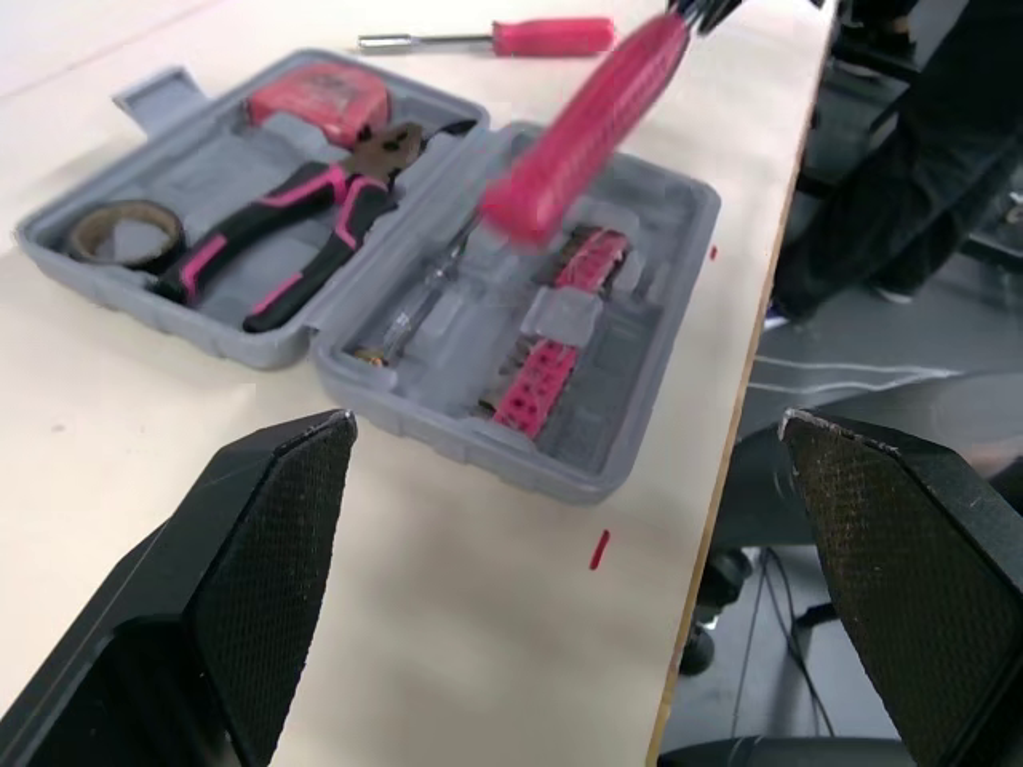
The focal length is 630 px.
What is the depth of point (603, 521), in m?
0.22
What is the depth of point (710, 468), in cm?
24.8
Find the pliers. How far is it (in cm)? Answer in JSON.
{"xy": [246, 230], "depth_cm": 26.3}
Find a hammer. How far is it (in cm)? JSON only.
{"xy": [584, 120], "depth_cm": 19.4}
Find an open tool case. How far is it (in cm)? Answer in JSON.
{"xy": [656, 240], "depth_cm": 30.8}
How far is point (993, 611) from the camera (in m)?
0.06
